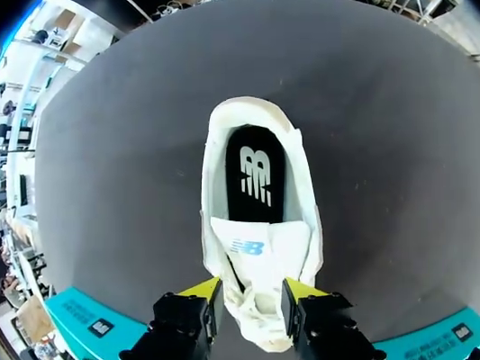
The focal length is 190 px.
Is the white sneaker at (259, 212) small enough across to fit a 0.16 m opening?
yes

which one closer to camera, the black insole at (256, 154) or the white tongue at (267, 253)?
the white tongue

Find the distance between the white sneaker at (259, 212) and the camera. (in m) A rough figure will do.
0.19 m

